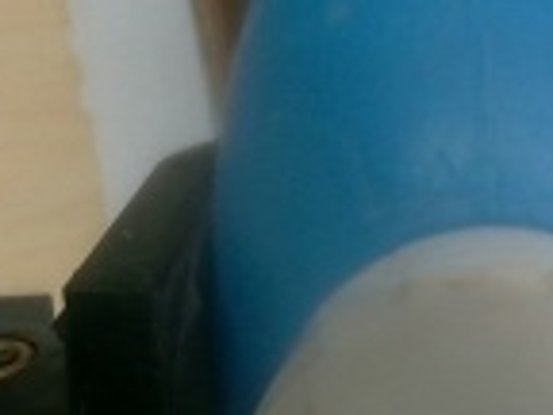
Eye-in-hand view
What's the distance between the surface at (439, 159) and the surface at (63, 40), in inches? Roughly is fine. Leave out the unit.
12

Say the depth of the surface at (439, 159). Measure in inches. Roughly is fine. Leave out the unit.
3

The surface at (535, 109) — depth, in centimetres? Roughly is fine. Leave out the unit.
7

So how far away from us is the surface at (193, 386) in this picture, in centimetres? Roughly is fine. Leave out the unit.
8

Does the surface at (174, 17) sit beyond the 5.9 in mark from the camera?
Yes

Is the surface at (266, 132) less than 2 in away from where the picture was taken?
No

